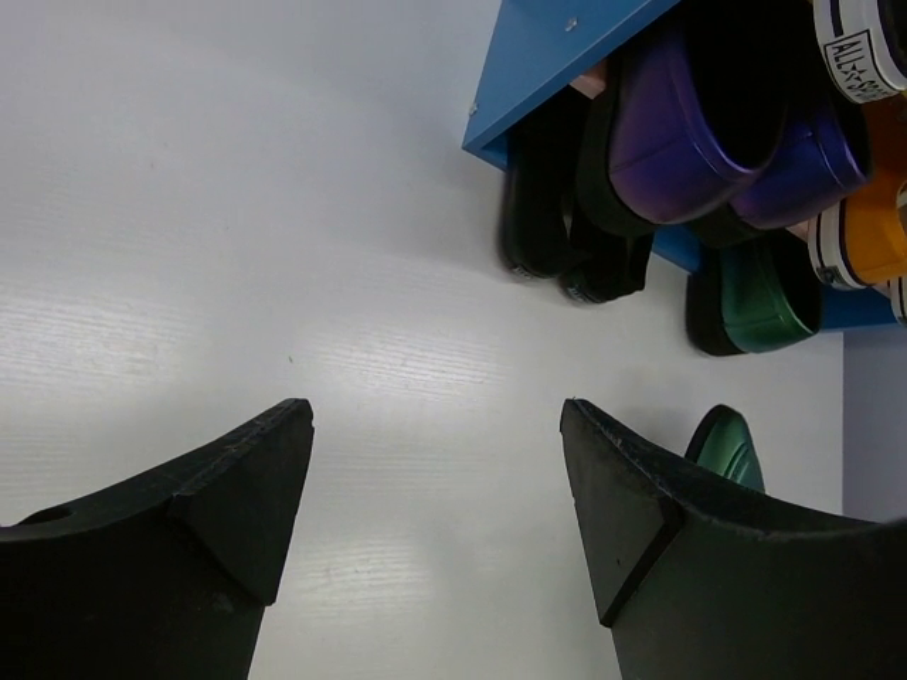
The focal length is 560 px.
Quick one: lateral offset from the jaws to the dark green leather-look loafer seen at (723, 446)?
22.5 cm to the right

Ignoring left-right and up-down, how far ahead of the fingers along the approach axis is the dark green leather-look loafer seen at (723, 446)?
14.0 cm

